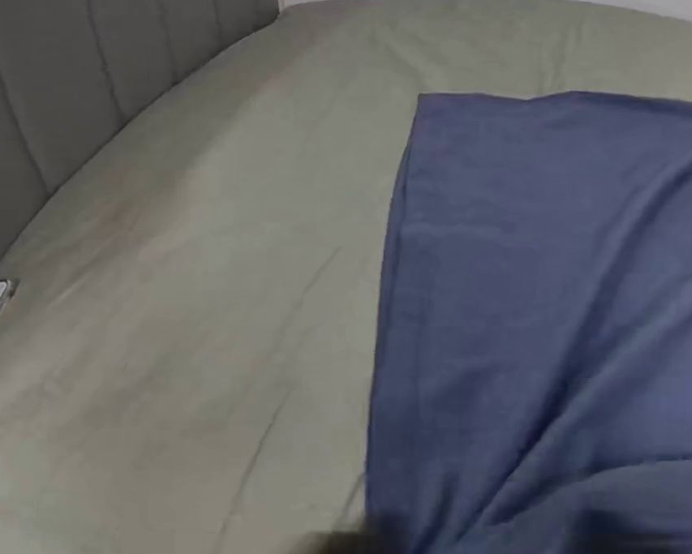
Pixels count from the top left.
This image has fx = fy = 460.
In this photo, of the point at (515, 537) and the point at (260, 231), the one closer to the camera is the point at (515, 537).
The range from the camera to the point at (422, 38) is 66.3 cm.
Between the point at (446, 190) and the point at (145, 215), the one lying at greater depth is the point at (145, 215).
